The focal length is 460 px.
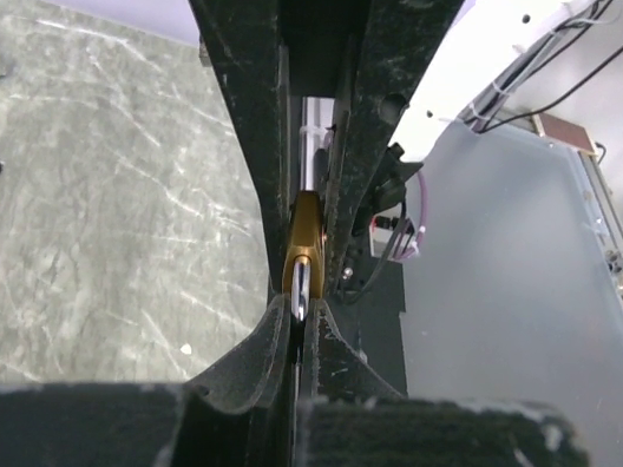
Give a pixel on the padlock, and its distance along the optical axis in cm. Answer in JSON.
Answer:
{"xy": [305, 250], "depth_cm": 13.9}

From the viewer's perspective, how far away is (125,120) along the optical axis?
54.0cm

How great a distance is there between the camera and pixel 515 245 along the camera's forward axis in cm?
65.4

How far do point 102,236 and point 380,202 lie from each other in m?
0.278

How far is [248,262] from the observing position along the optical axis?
0.495 meters

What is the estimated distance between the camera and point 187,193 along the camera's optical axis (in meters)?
0.515

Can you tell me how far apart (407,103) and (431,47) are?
0.017m

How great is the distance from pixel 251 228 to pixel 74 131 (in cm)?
21.8

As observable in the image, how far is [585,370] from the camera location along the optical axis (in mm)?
574

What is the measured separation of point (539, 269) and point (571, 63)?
0.370m

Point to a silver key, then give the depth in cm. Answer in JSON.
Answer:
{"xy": [302, 302], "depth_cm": 13.2}

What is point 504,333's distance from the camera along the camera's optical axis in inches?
22.09

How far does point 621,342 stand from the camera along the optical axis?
24.69 inches

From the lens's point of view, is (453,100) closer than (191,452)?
No

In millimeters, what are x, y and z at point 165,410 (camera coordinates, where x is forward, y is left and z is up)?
(34, 11, -13)

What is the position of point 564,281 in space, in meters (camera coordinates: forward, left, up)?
(0.653, -0.366, -0.069)

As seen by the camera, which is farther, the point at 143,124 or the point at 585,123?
the point at 585,123

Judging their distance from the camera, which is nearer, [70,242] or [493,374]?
[70,242]

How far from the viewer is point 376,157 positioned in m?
0.137
